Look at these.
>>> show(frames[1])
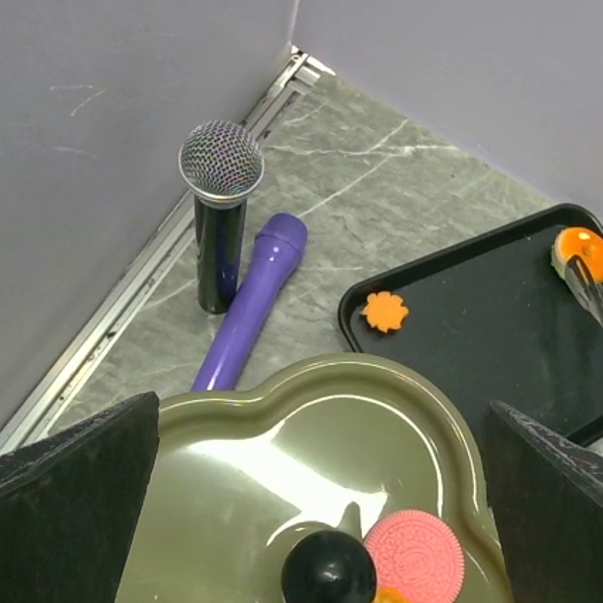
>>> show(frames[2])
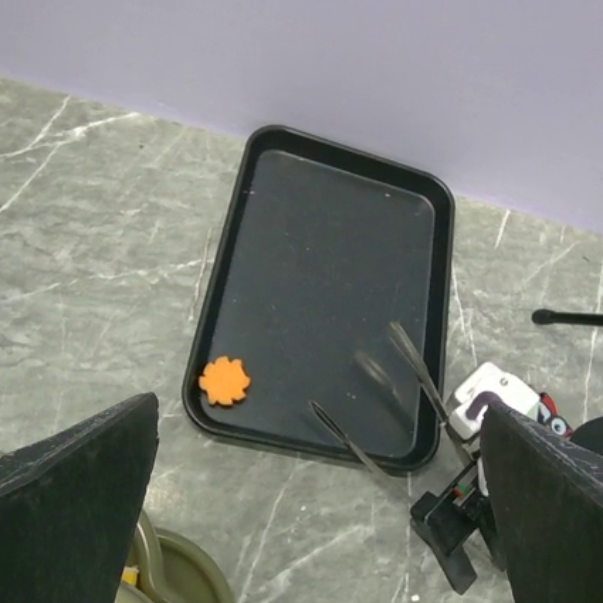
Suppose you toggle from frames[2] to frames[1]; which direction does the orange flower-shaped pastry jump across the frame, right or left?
Right

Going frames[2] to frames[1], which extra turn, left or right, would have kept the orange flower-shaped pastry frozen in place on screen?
Right

